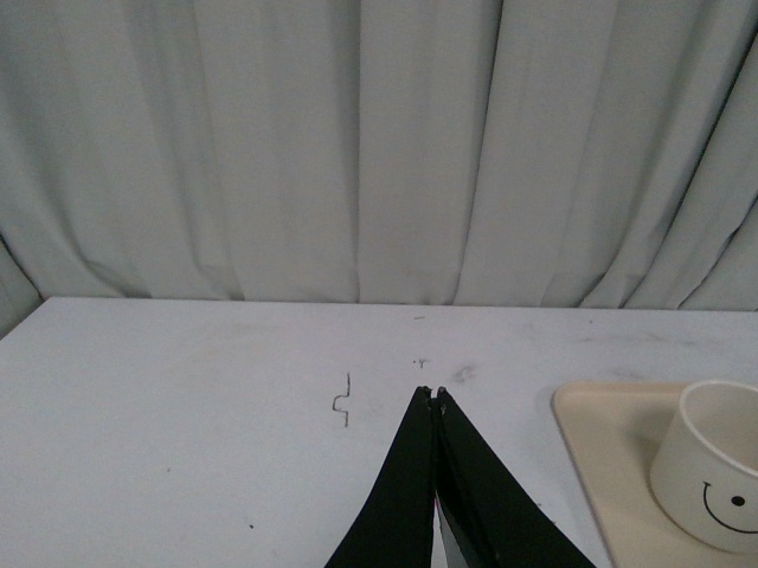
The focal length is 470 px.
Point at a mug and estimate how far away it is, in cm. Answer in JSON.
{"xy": [704, 472], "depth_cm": 31.0}
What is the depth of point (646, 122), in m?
0.448
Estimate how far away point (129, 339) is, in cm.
53.2
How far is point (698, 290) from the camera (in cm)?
56.9
